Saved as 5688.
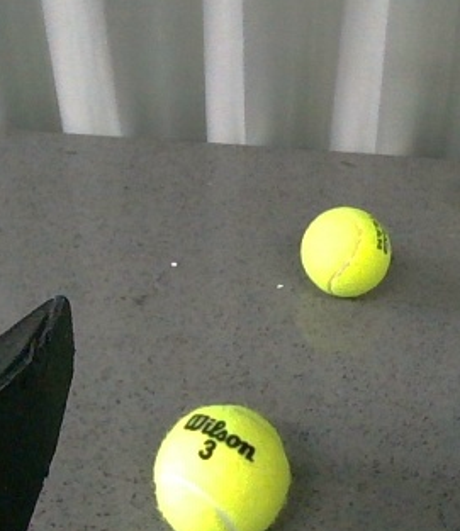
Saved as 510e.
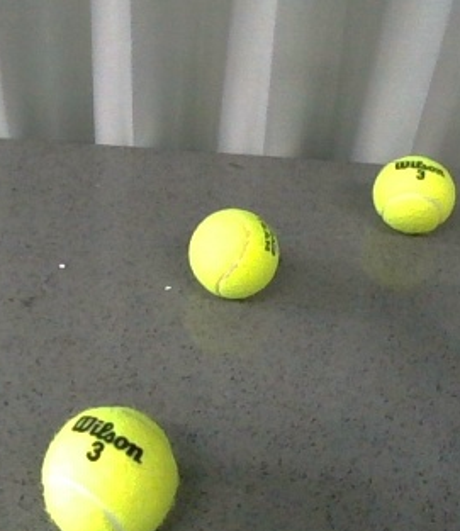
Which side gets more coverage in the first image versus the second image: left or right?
left

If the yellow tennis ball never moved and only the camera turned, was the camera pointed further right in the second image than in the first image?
yes

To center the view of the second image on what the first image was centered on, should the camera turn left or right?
left

